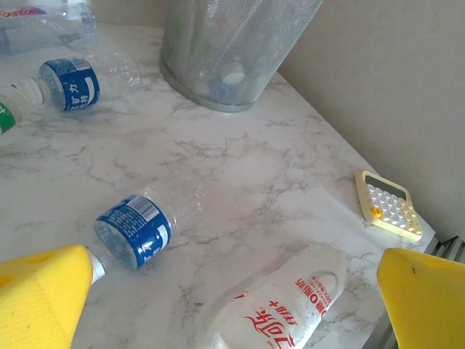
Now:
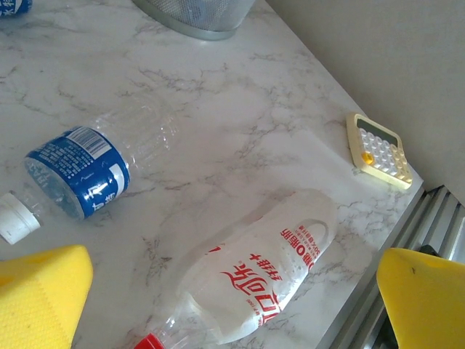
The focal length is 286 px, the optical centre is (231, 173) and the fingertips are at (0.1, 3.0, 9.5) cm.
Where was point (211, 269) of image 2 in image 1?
[237, 313]
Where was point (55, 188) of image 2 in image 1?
[117, 244]
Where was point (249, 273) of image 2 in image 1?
[269, 318]
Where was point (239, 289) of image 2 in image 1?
[260, 332]
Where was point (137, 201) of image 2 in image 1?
[175, 253]
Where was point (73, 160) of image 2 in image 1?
[132, 223]
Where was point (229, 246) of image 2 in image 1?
[252, 293]
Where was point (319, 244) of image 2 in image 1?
[330, 293]
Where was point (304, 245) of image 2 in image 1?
[317, 294]
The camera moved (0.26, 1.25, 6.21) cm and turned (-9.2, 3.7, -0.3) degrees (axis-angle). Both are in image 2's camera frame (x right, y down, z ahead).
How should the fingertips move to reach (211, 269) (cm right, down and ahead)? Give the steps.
Match in image 1: (237, 313)
Lens distortion: small
With the camera's turn undone = (237, 313) rotated by (9.2, -3.7, 0.3) degrees = (218, 260)
Parallax in y = 260 - 269 = -9 px, too small to triangulate
Estimated depth ≈ 24.3 cm
Right of the camera = (x - centre x) * depth / focal length = (211 - 231) * 24.3 / 286 = -1.7 cm
Down from the camera = (y - centre y) * depth / focal length = (269 - 173) * 24.3 / 286 = 8.2 cm
From the fingertips = (right, down, depth) - fingertips = (-1.7, 8.2, 24.3) - (0.1, 3.0, 9.5) = (-1.8, 5.2, 14.8) cm
Between the fingers? no
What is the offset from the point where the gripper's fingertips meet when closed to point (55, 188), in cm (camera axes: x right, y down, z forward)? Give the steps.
Match in image 1: (117, 244)
Lens distortion: small
With the camera's turn undone = (117, 244) rotated by (9.2, -3.7, 0.3) degrees = (98, 197)
Parallax in x = 98 - 55 = 43 px
Pixels from centre = 98 - 231 = -133 px
Depth = (focal length * move right - pixels from centre * move ahead) / parallax = (286 * 0.26 - (-133) * 6.21) / 43 = (74.36 - (-825.93)) / 43 = 900.29 / 43 = 20.9 cm
Right of the camera = (x - centre x) * depth / focal length = (55 - 231) * 20.9 / 286 = -12.9 cm
Down from the camera = (y - centre y) * depth / focal length = (188 - 173) * 20.9 / 286 = 1.1 cm
From the fingertips = (right, down, depth) - fingertips = (-12.9, 1.1, 20.9) - (0.1, 3.0, 9.5) = (-13.0, -1.9, 11.4) cm
Between the fingers? no
